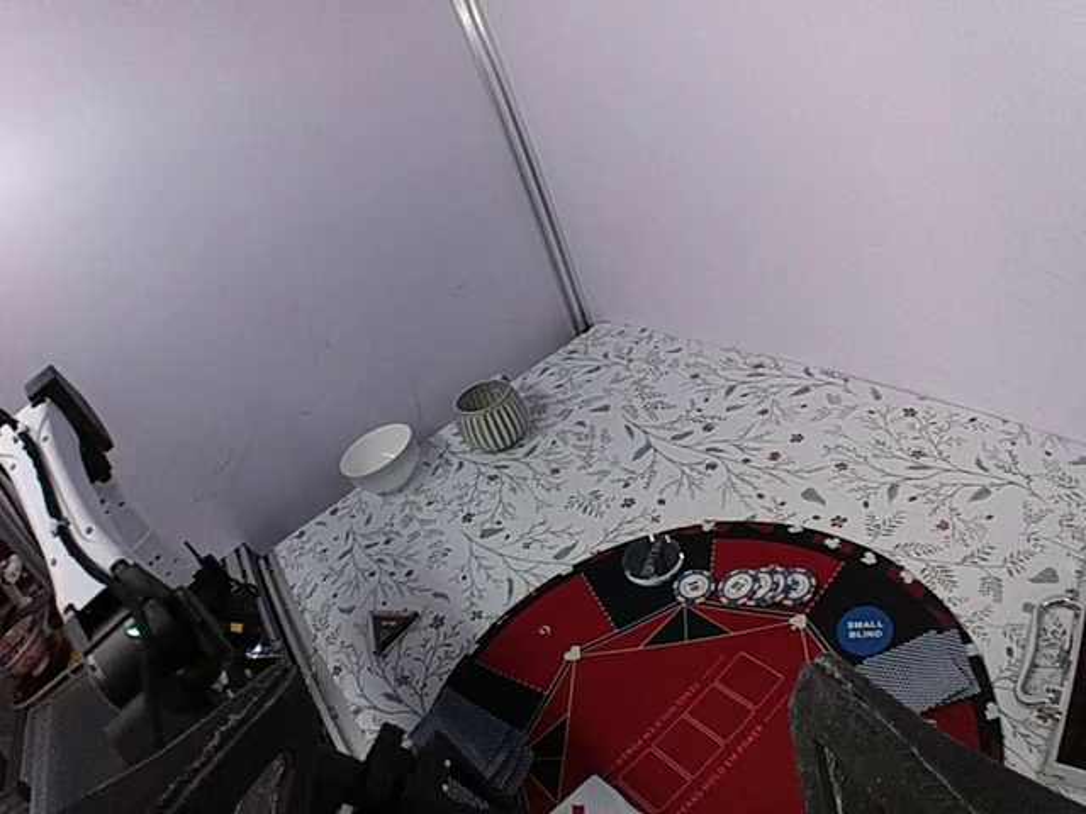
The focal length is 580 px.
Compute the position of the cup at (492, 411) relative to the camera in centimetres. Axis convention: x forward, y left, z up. (77.3, 7.1, -1.0)
